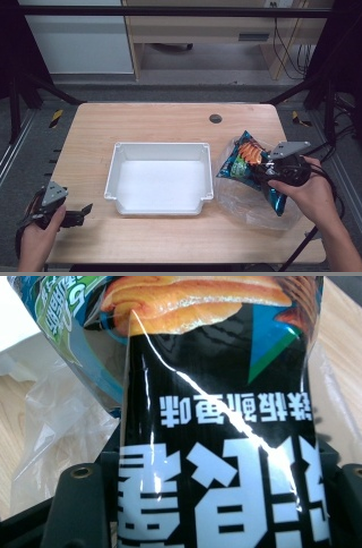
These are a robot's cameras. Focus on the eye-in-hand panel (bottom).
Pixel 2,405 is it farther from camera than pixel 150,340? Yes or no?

Yes.

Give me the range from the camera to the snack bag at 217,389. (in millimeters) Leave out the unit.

65

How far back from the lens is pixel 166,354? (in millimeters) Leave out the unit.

66

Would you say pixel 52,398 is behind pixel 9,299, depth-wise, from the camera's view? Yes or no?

Yes.

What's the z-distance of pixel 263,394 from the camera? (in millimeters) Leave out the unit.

65

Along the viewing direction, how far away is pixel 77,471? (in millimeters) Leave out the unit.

75

